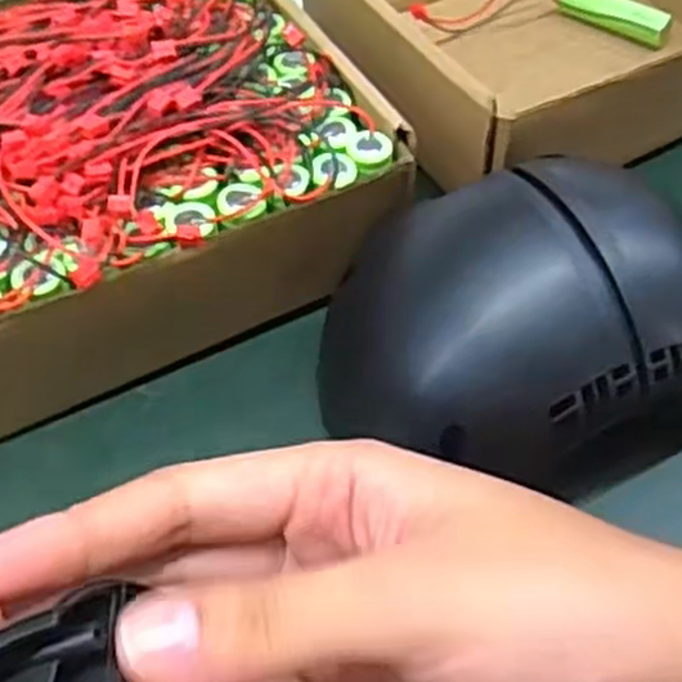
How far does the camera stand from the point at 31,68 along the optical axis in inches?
10.96

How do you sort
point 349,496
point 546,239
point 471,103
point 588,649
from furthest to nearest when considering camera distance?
point 471,103, point 546,239, point 349,496, point 588,649

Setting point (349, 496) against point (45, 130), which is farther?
point (45, 130)

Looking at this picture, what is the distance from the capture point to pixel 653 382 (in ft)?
0.757

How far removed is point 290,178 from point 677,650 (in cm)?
16.6

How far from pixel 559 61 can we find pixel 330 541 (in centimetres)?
26.7

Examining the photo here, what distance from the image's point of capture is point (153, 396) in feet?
0.951

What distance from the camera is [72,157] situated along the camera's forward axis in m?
0.256

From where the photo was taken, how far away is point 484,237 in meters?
0.247

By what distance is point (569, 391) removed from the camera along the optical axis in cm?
22.6

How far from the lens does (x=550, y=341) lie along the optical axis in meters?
0.231

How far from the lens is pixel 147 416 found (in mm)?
289

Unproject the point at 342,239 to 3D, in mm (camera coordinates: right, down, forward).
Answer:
(1, -31, 280)

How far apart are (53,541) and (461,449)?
0.105 meters

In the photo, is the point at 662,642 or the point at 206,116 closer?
the point at 662,642

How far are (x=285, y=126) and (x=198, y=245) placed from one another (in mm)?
49

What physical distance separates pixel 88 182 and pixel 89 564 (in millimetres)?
119

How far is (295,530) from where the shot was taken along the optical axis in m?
0.190

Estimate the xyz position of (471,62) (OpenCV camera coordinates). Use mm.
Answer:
(55, -118, 382)

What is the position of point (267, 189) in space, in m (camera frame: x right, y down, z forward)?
(-0.021, -0.044, 0.264)

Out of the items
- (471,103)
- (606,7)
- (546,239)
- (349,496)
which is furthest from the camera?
(606,7)

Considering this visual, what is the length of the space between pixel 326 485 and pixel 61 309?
3.95 inches

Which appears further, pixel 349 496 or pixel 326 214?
pixel 326 214
